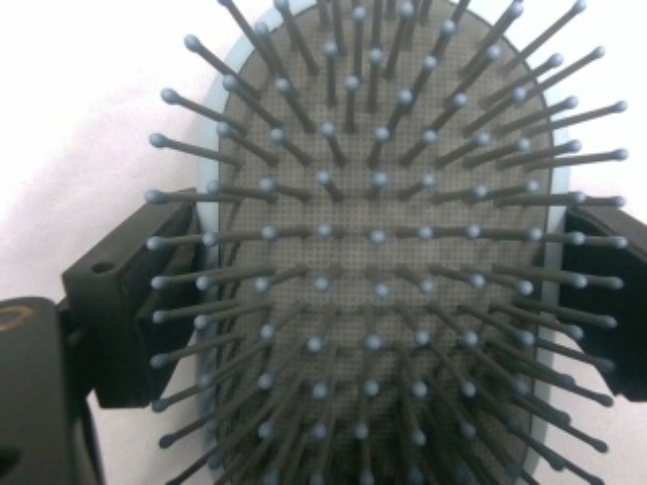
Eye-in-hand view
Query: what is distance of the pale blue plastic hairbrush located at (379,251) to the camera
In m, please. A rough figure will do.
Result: 0.10 m
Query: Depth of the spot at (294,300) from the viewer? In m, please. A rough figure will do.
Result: 0.10 m
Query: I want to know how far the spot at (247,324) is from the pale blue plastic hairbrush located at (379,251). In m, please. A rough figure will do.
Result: 0.03 m
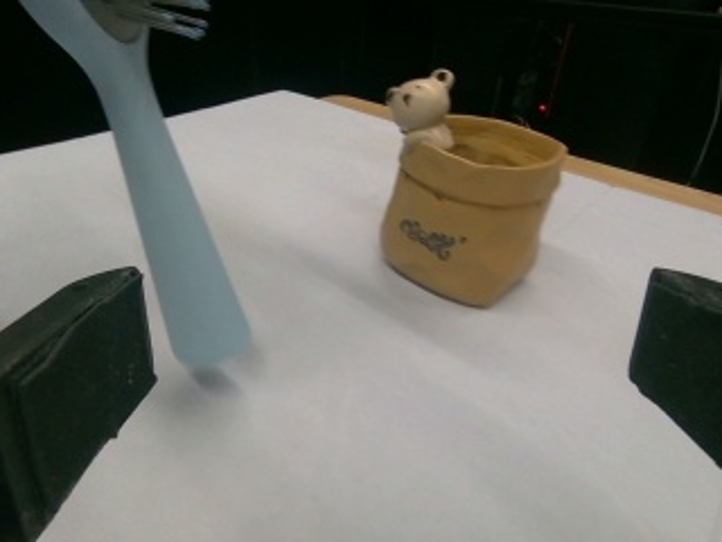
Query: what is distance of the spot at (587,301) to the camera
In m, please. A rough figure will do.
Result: 0.26 m
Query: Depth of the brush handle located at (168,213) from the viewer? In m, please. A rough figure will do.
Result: 0.17 m
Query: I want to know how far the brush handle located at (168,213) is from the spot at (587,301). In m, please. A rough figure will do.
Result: 0.21 m
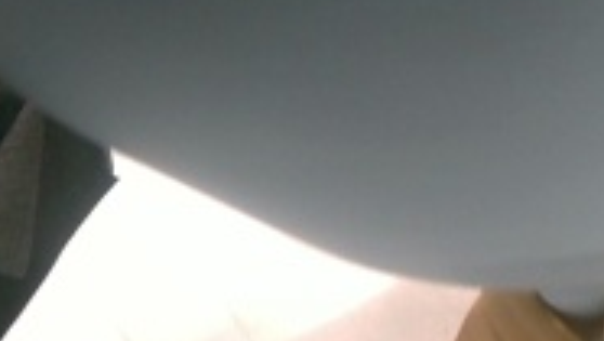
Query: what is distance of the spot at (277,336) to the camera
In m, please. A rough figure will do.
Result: 0.34 m
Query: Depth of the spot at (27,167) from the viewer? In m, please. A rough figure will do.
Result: 0.08 m
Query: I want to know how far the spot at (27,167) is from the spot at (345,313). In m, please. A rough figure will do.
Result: 0.31 m
